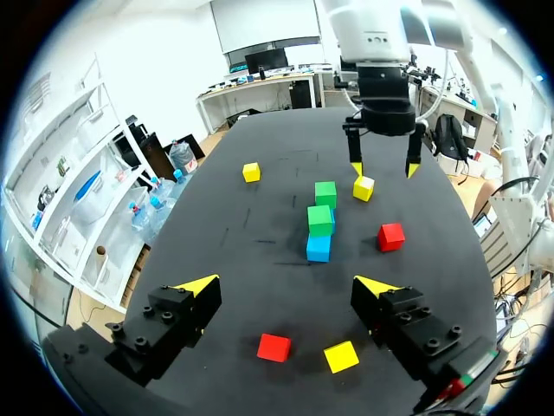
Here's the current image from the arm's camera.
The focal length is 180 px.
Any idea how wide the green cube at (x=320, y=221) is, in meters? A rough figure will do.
Probably around 0.03 m.

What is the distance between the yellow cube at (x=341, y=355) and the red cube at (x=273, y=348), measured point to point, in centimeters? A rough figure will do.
Best guess: 7 cm.

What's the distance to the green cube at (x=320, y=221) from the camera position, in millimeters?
224 mm from the camera.

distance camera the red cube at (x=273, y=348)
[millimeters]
Roughly 156 mm.

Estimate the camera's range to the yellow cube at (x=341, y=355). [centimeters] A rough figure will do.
It's 14 cm away.

